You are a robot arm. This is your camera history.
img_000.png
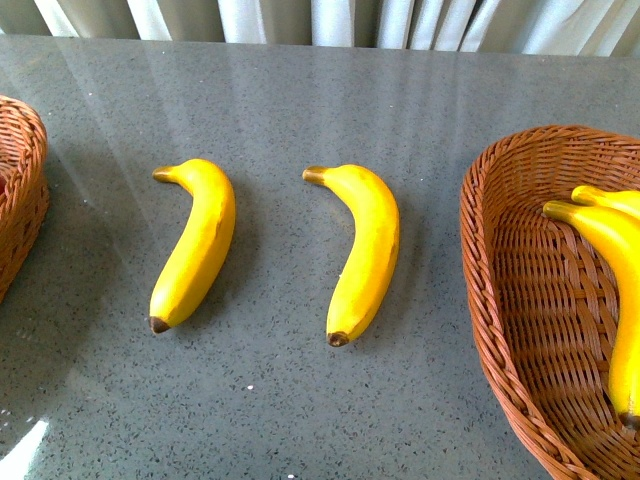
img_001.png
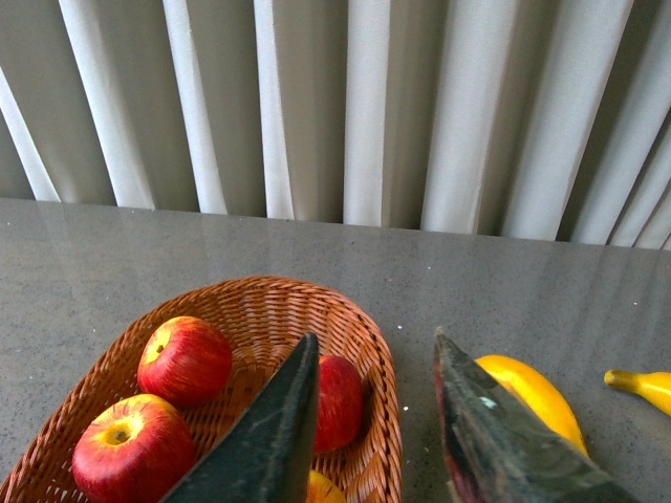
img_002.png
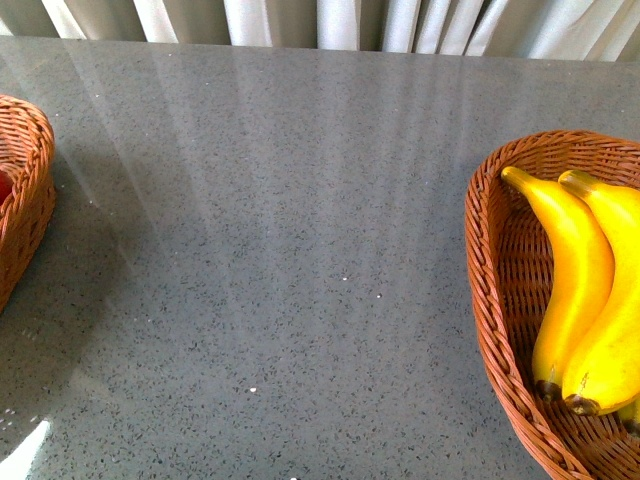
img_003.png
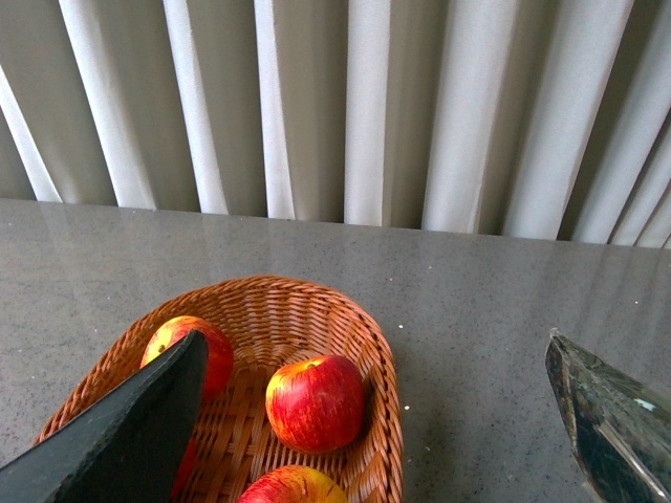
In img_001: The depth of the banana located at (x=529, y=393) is 35.6 cm.
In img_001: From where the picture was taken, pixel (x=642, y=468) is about 33.6 cm away.
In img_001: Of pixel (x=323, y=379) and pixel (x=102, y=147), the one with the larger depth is pixel (x=102, y=147).
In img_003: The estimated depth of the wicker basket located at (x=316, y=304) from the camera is 41.5 cm.
